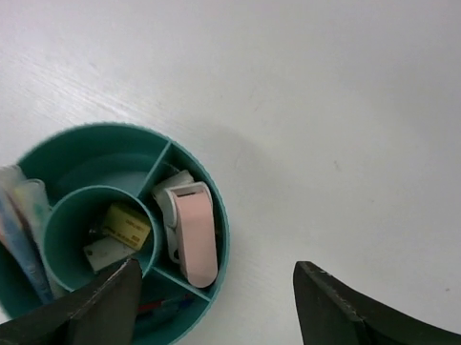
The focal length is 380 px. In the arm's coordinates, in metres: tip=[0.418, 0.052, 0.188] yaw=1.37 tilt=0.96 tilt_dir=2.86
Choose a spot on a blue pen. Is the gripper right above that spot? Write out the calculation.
Blue pen: at (18, 243)
Where the gripper would land: (201, 263)
Offset right in the picture ≈ -0.109 m
Offset up in the picture ≈ 0.013 m
Picture right, in the arm's axes = (cos(yaw), sin(yaw)) = (cos(1.37), sin(1.37)) = (0.199, 0.980)
Picture up, in the arm's axes = (-sin(yaw), cos(yaw)) = (-0.980, 0.199)
Move = offset right · picture right + offset up · picture up = -0.109 · (0.199, 0.980) + 0.013 · (-0.980, 0.199) = (-0.034, -0.104) m
New position = tip + move = (0.418, 0.052) + (-0.034, -0.104) = (0.384, -0.052) m
Length of the move = √((-0.034)² + (-0.104)²) = 0.109 m
Lined up (within 0.02 m)? 0.109 ≥ 0.02, so no
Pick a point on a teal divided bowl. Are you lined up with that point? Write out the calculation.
Teal divided bowl: at (96, 165)
Where the gripper would land: (201, 263)
Offset right in the picture ≈ -0.076 m
Offset up in the picture ≈ 0.072 m
Picture right, in the arm's axes = (cos(yaw), sin(yaw)) = (cos(1.37), sin(1.37)) = (0.199, 0.980)
Picture up, in the arm's axes = (-sin(yaw), cos(yaw)) = (-0.980, 0.199)
Move = offset right · picture right + offset up · picture up = -0.076 · (0.199, 0.980) + 0.072 · (-0.980, 0.199) = (-0.086, -0.060) m
New position = tip + move = (0.418, 0.052) + (-0.086, -0.060) = (0.332, -0.008) m
Length of the move = √((-0.086)² + (-0.060)²) = 0.105 m
Lined up (within 0.02 m)? 0.105 ≥ 0.02, so no
